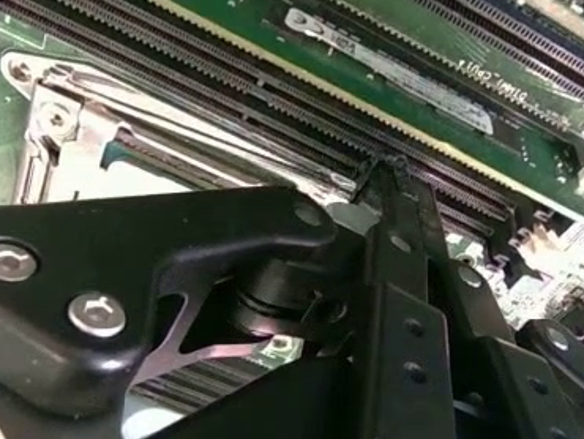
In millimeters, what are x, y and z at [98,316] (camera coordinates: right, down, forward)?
(-23, 12, 76)

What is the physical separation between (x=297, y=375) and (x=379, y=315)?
0.051 feet

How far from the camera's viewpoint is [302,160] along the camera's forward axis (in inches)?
6.31

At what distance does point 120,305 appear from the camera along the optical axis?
0.260ft

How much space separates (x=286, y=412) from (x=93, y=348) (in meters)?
0.02

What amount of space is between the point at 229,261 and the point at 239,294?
12mm

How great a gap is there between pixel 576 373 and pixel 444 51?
0.07m

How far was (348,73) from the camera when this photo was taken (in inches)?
4.67

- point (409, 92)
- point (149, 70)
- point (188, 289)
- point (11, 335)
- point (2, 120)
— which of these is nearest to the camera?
point (11, 335)

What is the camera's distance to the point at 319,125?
6.07 inches

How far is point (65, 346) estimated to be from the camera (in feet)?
0.23

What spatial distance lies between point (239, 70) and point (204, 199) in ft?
0.16

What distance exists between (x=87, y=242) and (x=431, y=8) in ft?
0.26

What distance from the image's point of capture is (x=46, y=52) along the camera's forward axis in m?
0.16

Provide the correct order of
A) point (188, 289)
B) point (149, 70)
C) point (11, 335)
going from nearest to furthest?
point (11, 335) → point (188, 289) → point (149, 70)

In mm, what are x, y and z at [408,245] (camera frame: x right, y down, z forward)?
(23, 5, 121)

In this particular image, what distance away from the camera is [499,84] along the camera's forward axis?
5.54 inches

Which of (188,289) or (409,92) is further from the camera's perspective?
(409,92)

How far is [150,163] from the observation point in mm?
164

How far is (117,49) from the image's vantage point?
14.6cm

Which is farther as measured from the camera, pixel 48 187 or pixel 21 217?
pixel 48 187

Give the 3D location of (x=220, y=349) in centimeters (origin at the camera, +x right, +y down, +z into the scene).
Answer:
(-1.3, 2.4, 11.4)

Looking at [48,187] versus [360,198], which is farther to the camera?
[48,187]
